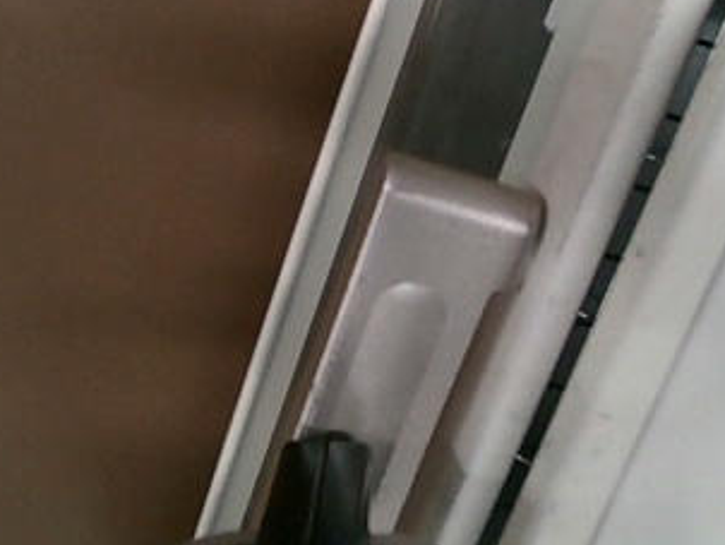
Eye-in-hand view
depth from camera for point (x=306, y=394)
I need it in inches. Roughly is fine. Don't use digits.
six inches
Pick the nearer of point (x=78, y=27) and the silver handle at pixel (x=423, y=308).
the silver handle at pixel (x=423, y=308)
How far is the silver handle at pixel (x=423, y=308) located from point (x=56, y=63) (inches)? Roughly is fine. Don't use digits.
eight inches
